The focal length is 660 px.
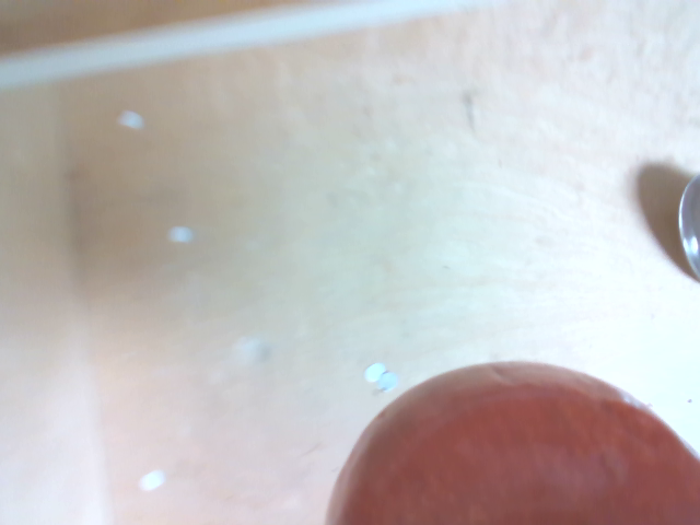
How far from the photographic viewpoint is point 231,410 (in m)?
0.32

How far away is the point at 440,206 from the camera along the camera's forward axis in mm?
325

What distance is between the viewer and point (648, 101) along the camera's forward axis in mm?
328

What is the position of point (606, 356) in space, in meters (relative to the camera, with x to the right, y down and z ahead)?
(0.123, 0.048, 0.322)

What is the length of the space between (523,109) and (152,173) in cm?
18.5

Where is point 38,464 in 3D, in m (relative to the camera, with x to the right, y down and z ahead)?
(-0.138, 0.092, 0.295)

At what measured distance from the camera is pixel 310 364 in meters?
0.32

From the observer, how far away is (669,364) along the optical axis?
1.059ft

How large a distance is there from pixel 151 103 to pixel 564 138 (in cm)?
20.3

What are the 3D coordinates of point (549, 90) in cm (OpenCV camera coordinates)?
(9.7, -8.1, 32.7)

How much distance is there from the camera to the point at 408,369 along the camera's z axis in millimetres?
322

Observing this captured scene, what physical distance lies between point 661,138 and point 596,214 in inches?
1.93

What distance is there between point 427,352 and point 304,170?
0.11 metres

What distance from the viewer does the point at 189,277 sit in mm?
326

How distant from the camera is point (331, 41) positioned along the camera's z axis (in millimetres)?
328

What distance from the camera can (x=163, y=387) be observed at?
1.061ft

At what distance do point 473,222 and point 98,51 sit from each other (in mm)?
202

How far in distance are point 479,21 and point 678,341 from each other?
0.603ft
